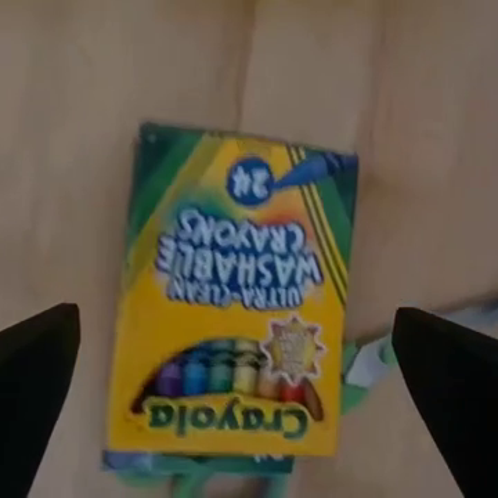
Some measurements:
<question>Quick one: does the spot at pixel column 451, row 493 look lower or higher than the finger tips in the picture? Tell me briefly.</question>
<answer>In the picture, the spot at pixel column 451, row 493 appears lower than the finger tips.</answer>
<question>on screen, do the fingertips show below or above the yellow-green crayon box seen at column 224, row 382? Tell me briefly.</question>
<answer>In the picture, the fingertips are above the yellow-green crayon box seen at column 224, row 382.</answer>
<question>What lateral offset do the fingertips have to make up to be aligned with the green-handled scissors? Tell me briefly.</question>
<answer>Approximately 0.065 m right.</answer>
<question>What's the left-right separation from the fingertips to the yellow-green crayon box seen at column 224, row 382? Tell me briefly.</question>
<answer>Should be 0.003 m left.</answer>
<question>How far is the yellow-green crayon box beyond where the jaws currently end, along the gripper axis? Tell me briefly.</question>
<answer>Close to 0.030 m.</answer>
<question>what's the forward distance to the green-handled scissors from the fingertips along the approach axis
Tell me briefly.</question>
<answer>0.077 m or so.</answer>
